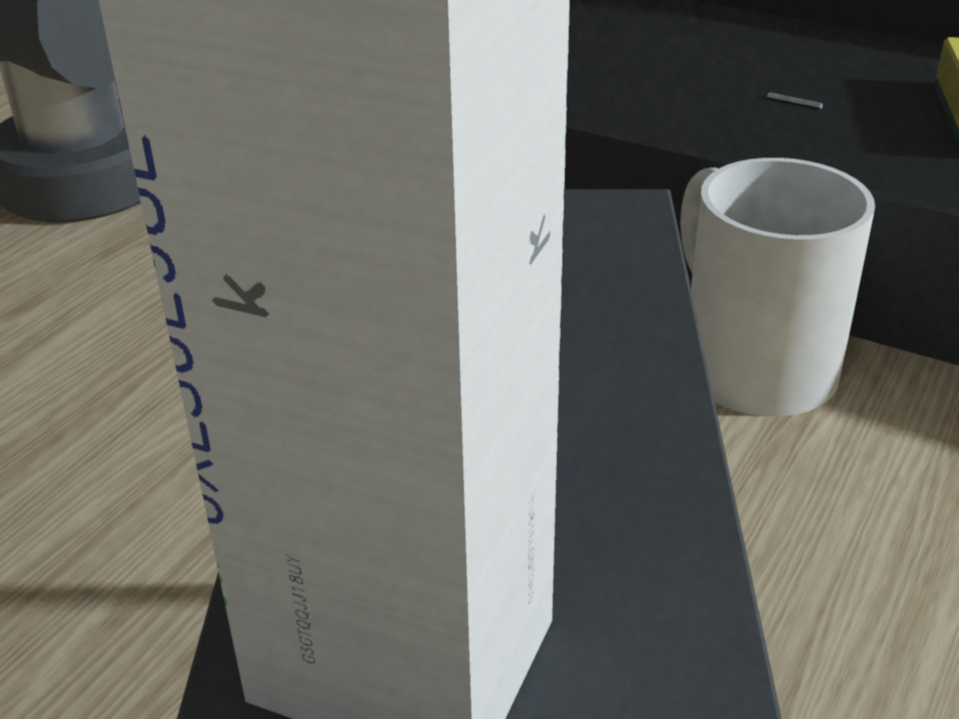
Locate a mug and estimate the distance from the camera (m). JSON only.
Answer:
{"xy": [774, 280], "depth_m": 0.485}

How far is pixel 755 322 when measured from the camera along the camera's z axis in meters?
0.500

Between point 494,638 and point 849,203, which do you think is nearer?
point 494,638

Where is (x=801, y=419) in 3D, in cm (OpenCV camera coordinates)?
(14.2, 2.6, 52.4)

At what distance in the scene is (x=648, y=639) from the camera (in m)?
0.227

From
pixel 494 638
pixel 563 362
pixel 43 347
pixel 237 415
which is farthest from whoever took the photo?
pixel 43 347

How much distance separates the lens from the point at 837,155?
723 millimetres

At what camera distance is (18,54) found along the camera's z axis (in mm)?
626

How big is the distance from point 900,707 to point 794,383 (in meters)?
0.158

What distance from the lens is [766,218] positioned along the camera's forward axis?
0.544 meters

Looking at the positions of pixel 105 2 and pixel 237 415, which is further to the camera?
pixel 237 415

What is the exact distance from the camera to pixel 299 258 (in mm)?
150

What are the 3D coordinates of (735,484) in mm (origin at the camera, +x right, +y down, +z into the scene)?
(106, 52, 490)

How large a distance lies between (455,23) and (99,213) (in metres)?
0.593

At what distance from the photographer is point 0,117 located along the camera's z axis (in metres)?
0.795

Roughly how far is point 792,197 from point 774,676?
22.5 centimetres

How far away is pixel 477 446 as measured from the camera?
0.534 feet

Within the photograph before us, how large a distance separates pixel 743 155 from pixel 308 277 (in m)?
0.613
